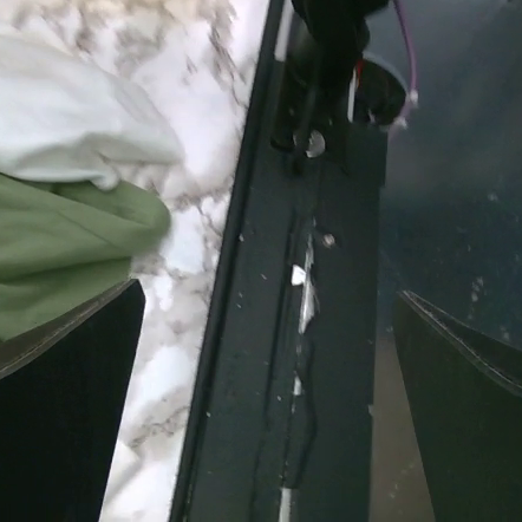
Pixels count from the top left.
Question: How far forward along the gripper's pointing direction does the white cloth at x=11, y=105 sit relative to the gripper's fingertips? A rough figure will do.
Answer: About 19 cm.

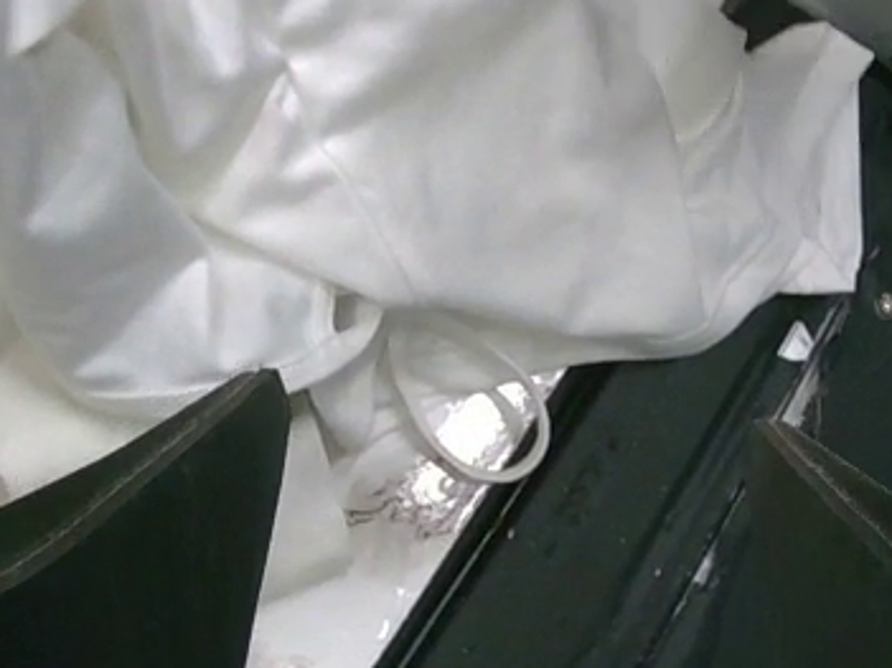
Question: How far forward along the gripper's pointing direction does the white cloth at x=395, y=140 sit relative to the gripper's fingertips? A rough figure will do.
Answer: About 12 cm.

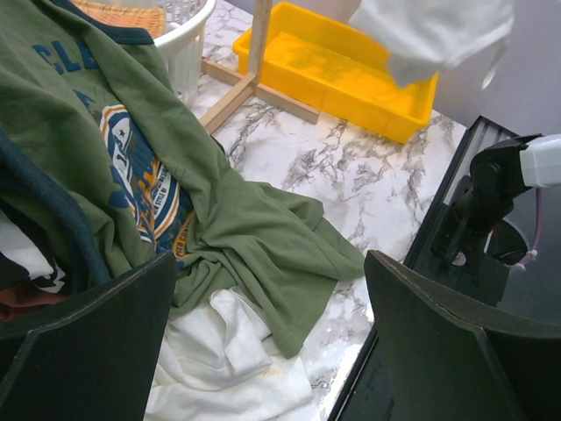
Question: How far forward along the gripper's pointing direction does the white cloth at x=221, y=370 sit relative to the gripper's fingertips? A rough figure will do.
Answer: About 1 cm.

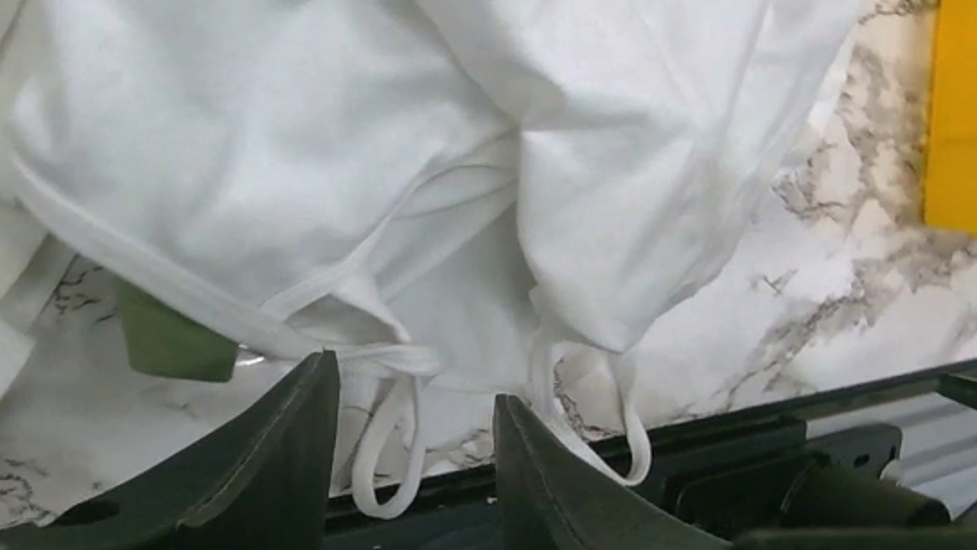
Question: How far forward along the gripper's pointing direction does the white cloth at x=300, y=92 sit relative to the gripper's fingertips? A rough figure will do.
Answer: About 5 cm.

